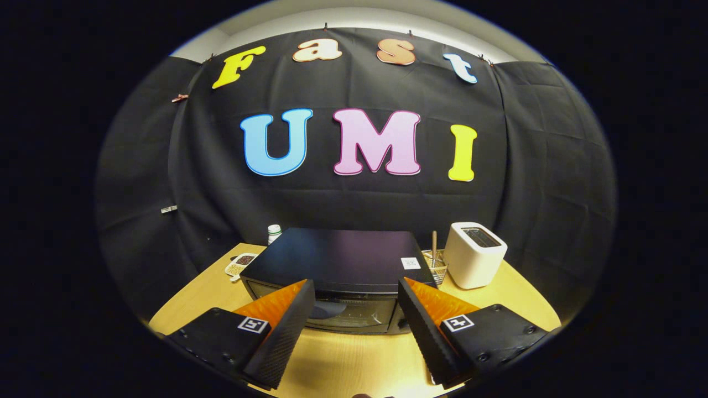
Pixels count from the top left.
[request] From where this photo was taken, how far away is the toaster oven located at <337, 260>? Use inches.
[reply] 12.4
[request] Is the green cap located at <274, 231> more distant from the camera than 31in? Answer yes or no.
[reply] No.
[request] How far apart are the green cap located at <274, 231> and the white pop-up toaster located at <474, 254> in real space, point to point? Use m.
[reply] 0.549
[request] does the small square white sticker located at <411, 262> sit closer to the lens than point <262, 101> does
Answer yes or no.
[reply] Yes.
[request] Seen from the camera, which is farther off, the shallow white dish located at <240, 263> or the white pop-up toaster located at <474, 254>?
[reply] shallow white dish
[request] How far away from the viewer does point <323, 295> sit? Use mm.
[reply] 232
